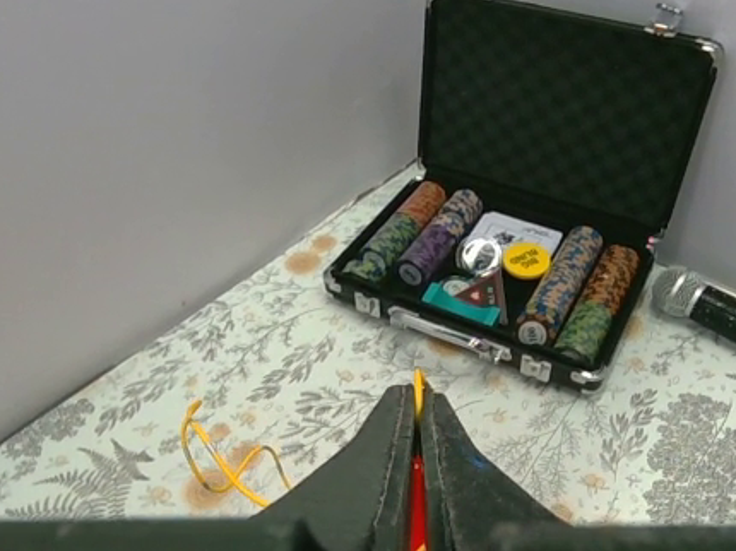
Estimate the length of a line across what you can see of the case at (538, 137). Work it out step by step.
Actual size ≈ 33.7 cm
Endpoints: (460, 344), (585, 15)
Size in the image = √((585 − 460)² + (344 − 15)²) = 352 px
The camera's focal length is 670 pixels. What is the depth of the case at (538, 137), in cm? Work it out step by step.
Depth = focal length × actual size / size in the image = 670 × 33.7 / 352 = 64.1 cm
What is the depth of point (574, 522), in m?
0.538
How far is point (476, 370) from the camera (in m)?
0.650
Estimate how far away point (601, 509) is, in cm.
54.6
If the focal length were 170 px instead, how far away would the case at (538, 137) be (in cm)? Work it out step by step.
Depth = focal length × actual size / size in the image = 170 × 33.7 / 352 = 16.3 cm
